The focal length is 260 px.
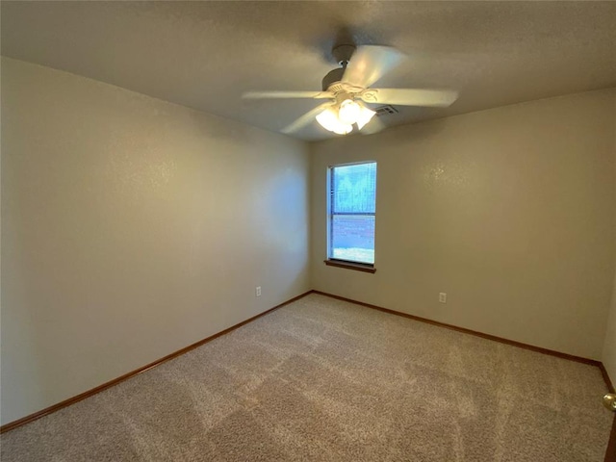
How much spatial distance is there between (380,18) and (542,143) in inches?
79.8

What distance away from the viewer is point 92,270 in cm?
195

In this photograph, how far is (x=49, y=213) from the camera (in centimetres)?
175

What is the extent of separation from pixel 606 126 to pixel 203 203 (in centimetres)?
351

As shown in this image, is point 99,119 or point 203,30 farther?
point 99,119

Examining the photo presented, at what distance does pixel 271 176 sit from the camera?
10.8 feet

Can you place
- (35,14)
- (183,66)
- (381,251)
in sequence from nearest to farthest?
(35,14), (183,66), (381,251)

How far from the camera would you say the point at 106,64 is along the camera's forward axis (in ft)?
5.53

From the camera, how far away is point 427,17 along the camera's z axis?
1274 millimetres

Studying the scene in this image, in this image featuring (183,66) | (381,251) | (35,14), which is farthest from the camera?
(381,251)

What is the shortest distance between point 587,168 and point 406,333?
7.10 feet

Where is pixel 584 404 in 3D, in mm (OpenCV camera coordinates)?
(1923, 1207, 1807)

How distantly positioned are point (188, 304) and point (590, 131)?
3.84m

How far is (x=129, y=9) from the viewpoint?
3.97 ft

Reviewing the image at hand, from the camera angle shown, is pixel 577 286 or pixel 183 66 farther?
pixel 577 286

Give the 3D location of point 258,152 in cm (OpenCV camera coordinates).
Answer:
(-59, -93, 310)

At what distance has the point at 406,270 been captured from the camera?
3.20 metres

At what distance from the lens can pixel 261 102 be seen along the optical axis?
7.57ft

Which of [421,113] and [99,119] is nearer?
[99,119]

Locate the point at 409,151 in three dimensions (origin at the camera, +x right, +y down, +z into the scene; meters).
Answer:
(1.18, -0.93, 3.03)

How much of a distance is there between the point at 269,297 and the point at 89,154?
2348 mm

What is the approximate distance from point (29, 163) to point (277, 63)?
1711mm

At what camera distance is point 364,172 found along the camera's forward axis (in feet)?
11.6
